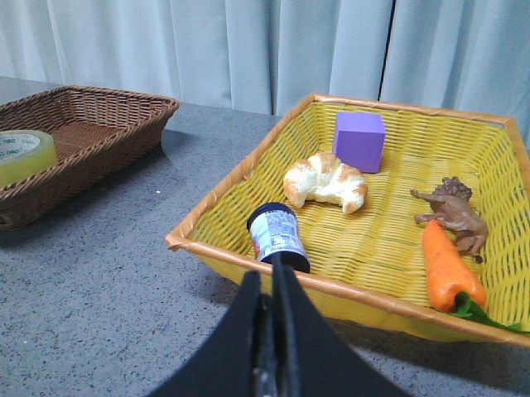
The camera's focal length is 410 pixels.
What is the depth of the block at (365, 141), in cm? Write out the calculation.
Actual span ≈ 6.4 cm
Opposite edges: (334, 138), (384, 144)
Span in pixels = √((384 - 334)² + (144 - 138)²) = 50 px
Distance from the camera = focal length × actual span / span in pixels = 410 × 6.4 / 50 = 52.5 cm
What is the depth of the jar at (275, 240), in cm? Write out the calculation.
Actual span ≈ 4.1 cm
Opposite edges: (254, 247), (298, 234)
Span in pixels = √((298 - 254)² + (247 - 234)²) = 46 px
Distance from the camera = focal length × actual span / span in pixels = 410 × 4.1 / 46 = 36.5 cm
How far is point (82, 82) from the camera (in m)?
0.935
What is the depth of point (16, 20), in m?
0.907
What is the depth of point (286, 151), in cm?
52.9
